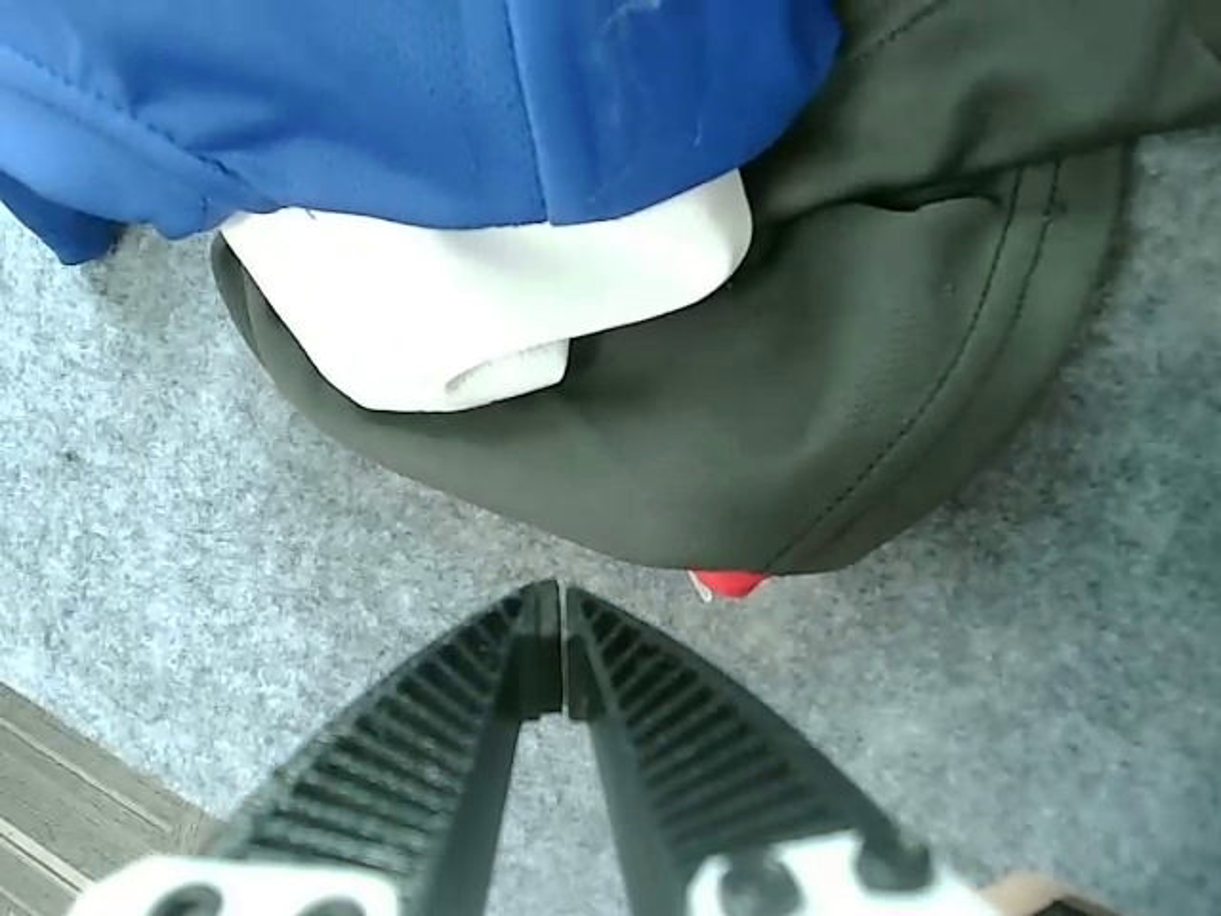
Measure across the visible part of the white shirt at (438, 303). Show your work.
True size ≈ 8.4 cm
Edge pixels: (281, 317), (725, 279)
Size in the image = √((725 - 281)² + (317 - 279)²) = 446 px
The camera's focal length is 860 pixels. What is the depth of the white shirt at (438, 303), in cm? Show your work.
Distance from the camera = focal length × true size / size in the image = 860 × 8.4 / 446 = 16.2 cm
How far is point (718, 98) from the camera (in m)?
0.126
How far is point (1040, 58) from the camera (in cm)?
14.0
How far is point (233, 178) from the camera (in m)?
0.139
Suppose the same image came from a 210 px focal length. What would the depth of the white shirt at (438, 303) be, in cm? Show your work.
Distance from the camera = focal length × true size / size in the image = 210 × 8.4 / 446 = 4.0 cm
